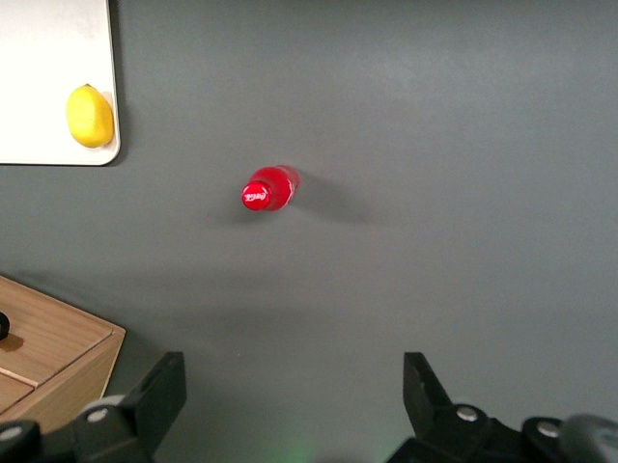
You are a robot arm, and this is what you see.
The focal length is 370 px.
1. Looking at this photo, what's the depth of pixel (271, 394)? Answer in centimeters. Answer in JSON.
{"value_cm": 61.5}
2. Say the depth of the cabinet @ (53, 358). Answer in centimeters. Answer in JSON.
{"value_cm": 47.7}
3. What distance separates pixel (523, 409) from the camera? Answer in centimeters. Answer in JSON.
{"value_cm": 60.0}
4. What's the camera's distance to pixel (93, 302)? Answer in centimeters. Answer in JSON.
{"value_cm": 59.6}
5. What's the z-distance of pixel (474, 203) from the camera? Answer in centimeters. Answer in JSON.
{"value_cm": 53.8}
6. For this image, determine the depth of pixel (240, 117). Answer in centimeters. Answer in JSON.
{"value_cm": 52.8}
